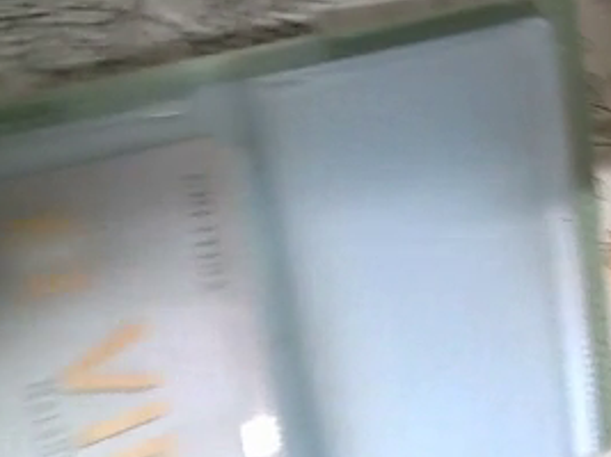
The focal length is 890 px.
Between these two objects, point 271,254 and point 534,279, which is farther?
point 534,279

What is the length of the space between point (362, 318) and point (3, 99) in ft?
0.216

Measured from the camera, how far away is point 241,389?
14.4cm

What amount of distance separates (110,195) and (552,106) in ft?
0.272

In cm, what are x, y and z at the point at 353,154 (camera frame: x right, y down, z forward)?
(0.8, -1.2, 14.7)

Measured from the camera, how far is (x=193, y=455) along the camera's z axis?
0.464 feet

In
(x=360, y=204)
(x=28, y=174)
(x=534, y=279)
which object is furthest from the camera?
(x=534, y=279)

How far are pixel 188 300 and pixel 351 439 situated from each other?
1.60 inches

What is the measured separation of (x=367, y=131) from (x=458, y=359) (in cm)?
4.8

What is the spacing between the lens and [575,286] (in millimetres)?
178

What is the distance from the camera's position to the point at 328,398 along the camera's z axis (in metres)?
0.152

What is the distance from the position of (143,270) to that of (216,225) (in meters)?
0.013

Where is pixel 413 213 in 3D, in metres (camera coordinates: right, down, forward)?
(0.019, -0.003, 0.155)

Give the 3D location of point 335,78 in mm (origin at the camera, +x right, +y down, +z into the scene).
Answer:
(5, -24, 143)

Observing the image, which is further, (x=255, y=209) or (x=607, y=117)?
(x=607, y=117)

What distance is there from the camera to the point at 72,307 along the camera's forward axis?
0.423 feet

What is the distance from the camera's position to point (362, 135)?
0.484 ft

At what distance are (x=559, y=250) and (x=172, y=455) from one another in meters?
0.084

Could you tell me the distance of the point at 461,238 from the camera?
16.2 centimetres

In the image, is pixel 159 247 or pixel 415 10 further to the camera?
pixel 415 10

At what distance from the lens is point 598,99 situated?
0.607ft

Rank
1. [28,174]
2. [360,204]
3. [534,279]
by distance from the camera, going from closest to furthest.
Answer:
[28,174] → [360,204] → [534,279]

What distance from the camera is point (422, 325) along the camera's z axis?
160mm
